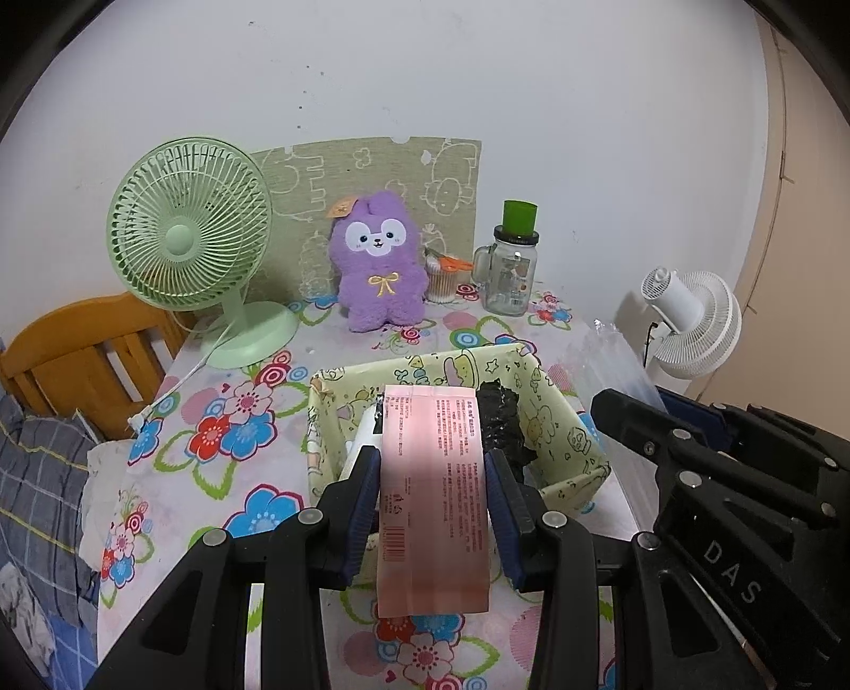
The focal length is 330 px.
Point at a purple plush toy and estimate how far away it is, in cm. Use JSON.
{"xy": [373, 248], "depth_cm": 44.2}
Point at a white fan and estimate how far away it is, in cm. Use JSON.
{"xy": [697, 305], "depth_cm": 55.2}
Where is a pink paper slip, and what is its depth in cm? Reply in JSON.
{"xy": [432, 559], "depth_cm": 9.8}
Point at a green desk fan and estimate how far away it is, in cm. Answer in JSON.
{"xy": [190, 214], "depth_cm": 23.9}
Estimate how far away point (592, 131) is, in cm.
45.2
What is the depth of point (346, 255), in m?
0.447
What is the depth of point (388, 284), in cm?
45.2
